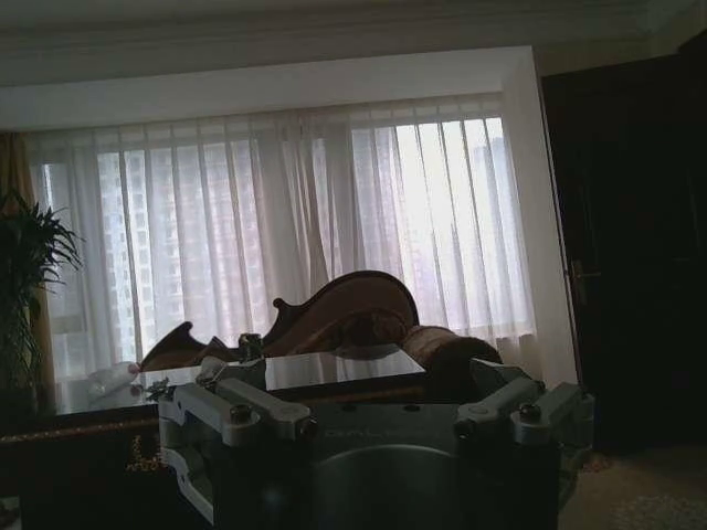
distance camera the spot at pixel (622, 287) Approximately 85.6 inches.
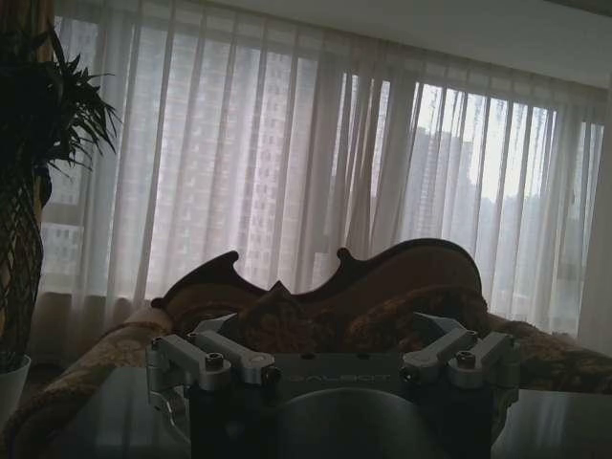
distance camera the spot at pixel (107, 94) Approximately 86.9 inches.
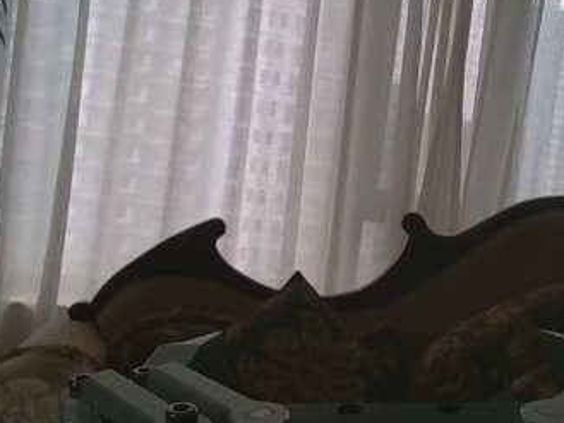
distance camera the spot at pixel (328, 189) Approximately 95.9 inches.
